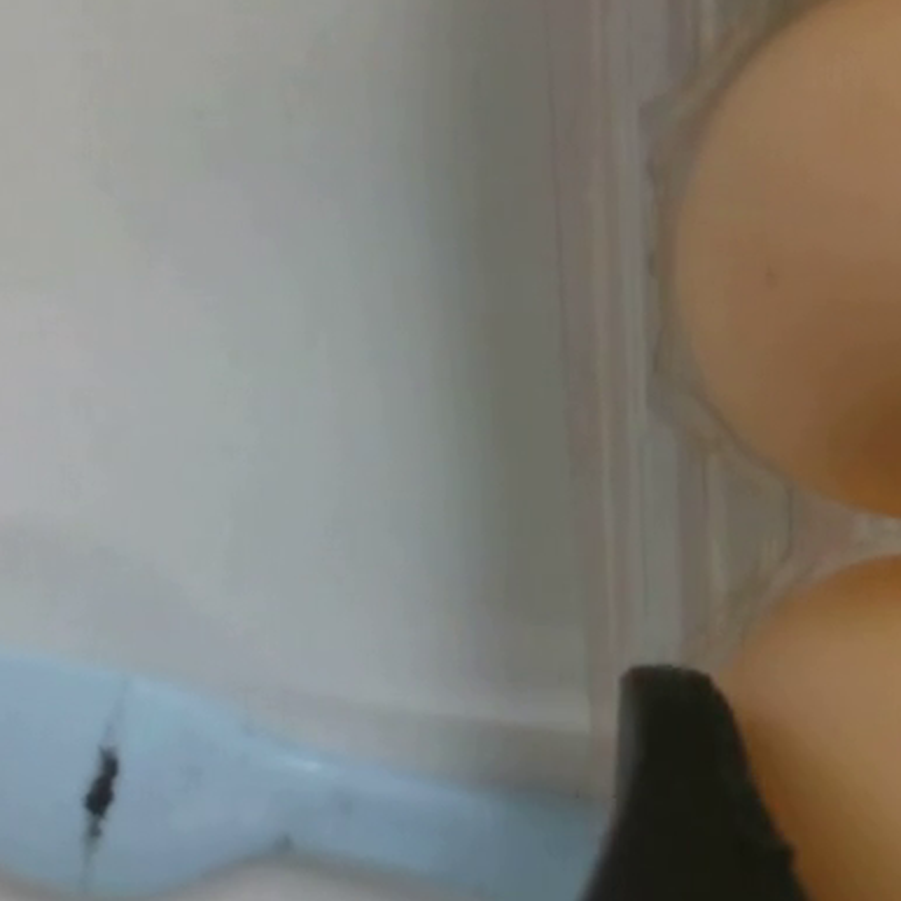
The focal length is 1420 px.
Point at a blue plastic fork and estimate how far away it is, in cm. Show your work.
Position in the image: (80, 778)
Edges: (163, 893), (208, 702)
Size in the image = √((208 − 163)² + (893 − 702)²) = 196 px
Actual size ≈ 2.1 cm
Distance = focal length × actual size / size in the image = 1420 × 2.1 / 196 = 15.2 cm
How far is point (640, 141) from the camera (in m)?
0.14
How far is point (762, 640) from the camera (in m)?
0.12
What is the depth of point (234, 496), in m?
0.15
